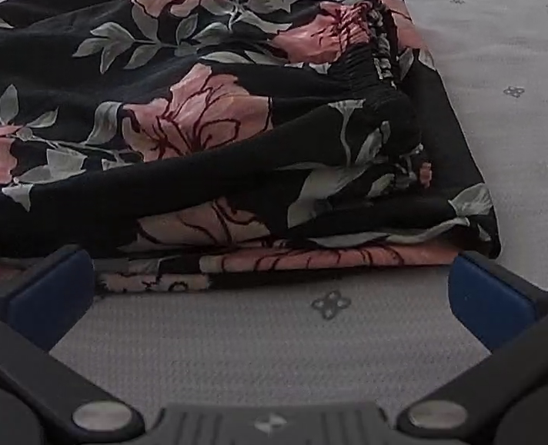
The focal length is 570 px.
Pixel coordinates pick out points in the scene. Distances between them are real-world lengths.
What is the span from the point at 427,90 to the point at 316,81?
0.209 feet

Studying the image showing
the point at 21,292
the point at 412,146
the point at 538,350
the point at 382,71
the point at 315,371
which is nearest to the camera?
the point at 538,350

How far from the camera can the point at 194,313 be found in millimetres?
191

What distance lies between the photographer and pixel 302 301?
0.193 m

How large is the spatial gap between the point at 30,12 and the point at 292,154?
289 millimetres

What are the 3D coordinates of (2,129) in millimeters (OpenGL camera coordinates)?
(-137, 42, -265)

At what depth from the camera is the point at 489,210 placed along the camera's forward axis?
0.666ft

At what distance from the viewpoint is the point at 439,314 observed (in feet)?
0.601

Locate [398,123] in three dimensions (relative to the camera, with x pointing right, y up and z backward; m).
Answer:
(0.047, 0.036, -0.210)

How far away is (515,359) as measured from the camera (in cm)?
7.1

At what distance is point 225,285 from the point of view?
199 mm

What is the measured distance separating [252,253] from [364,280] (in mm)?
40

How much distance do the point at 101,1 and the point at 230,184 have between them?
0.263 metres

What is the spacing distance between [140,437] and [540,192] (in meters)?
0.213

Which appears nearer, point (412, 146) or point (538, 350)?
point (538, 350)

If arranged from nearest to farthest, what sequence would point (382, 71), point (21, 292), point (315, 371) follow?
1. point (21, 292)
2. point (315, 371)
3. point (382, 71)

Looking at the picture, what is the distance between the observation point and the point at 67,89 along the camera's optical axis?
313 mm

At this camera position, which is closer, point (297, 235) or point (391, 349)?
point (391, 349)

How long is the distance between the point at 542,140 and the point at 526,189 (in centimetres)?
4.6

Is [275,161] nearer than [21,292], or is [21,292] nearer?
[21,292]

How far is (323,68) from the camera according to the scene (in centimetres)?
28.0

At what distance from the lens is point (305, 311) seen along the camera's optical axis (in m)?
0.190

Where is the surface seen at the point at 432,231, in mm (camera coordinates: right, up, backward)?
(55, -4, -197)
